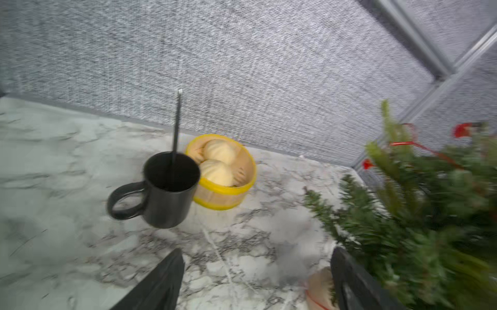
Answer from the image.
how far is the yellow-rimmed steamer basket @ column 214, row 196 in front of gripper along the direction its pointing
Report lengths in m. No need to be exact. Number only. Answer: 0.20
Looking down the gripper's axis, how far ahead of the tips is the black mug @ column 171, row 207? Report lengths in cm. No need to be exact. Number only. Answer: 14
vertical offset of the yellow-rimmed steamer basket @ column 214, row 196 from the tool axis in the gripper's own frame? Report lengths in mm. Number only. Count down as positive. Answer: 124
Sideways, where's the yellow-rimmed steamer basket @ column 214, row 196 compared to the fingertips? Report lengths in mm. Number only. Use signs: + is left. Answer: 75
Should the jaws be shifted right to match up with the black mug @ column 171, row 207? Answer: No.
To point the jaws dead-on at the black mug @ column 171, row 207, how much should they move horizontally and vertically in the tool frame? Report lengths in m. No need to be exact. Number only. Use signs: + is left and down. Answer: [0.12, 0.09]
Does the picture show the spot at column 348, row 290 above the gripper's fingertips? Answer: No.
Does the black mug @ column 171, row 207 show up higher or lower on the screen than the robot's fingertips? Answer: Higher.
